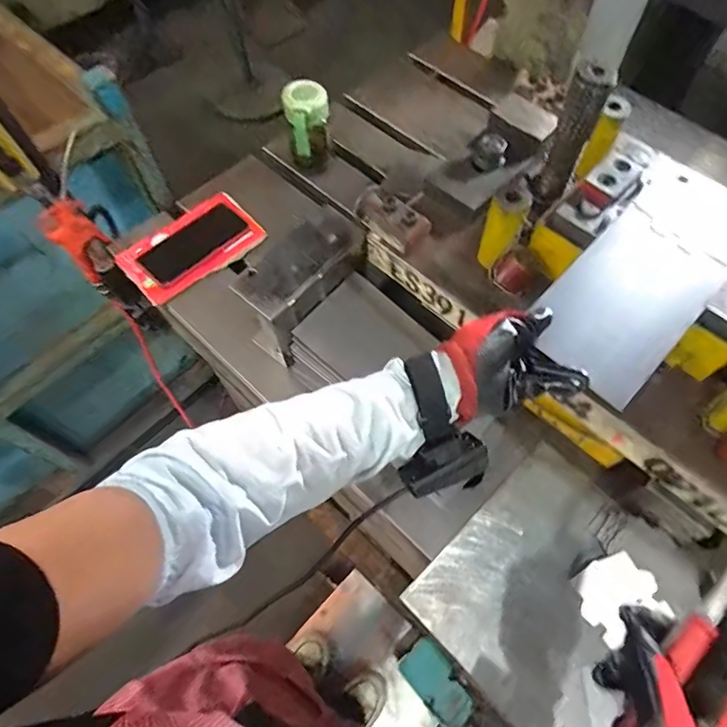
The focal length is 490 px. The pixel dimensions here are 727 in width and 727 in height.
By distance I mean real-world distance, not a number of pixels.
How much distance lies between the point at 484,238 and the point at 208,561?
42.5cm

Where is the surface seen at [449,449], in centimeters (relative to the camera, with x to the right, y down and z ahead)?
(6.9, 6.8, 37.7)

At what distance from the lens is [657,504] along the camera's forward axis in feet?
1.766

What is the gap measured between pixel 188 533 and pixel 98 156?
89.9cm

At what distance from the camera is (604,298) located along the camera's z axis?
457mm

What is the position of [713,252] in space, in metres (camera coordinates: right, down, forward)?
(0.351, -0.111, 0.466)

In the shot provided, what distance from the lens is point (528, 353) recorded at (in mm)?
442

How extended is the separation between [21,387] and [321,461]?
1068mm

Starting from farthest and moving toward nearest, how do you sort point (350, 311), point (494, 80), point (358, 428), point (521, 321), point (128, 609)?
point (494, 80) > point (350, 311) > point (521, 321) > point (358, 428) > point (128, 609)

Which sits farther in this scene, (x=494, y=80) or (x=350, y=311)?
(x=494, y=80)

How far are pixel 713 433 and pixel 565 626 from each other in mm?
259

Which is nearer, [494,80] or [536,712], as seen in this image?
[536,712]

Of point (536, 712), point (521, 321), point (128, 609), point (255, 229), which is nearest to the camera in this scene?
point (128, 609)

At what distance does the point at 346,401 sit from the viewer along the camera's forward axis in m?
0.362

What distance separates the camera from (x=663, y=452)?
46.5 centimetres

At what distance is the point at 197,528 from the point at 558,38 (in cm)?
103.6

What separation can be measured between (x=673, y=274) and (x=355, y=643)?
46.02 inches

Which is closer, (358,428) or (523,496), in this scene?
(358,428)

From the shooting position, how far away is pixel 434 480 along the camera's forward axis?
0.381 metres

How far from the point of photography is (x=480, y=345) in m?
0.394

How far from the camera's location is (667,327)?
437 millimetres

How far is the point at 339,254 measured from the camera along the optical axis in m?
0.599

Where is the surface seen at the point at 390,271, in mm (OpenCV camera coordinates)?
(36, -115, 615)
